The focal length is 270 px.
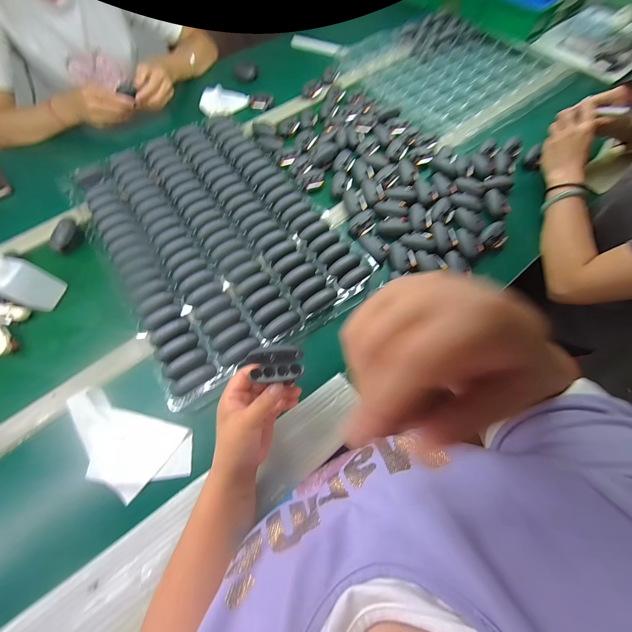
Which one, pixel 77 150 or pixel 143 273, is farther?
pixel 77 150

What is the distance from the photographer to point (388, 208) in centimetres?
52.8

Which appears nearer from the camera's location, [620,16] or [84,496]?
[84,496]

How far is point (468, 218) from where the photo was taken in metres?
0.51

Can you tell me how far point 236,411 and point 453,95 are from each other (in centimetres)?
85.3

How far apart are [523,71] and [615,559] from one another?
100.1 cm

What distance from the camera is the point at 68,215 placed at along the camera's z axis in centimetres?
51.6

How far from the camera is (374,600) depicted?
179 mm

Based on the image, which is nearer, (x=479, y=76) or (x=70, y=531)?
(x=70, y=531)

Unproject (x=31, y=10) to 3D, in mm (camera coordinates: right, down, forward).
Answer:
(-600, -642, 561)

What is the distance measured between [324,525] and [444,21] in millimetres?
1214

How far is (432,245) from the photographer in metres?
0.49

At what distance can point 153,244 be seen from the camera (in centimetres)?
49.5

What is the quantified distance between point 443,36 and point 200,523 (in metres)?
1.21

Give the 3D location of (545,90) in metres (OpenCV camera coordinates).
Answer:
(0.577, -0.565, 0.670)

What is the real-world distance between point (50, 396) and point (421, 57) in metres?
1.12

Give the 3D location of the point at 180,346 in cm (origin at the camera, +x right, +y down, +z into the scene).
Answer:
(-21.1, 4.7, 41.5)

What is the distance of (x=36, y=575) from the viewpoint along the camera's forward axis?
429 mm

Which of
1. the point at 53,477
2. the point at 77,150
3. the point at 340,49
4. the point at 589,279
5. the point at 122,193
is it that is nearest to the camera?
the point at 589,279

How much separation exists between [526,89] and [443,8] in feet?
1.28

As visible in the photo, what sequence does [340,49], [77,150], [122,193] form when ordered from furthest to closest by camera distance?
[340,49], [77,150], [122,193]

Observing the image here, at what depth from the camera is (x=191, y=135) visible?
60.2 centimetres

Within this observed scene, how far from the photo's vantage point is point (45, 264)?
509mm
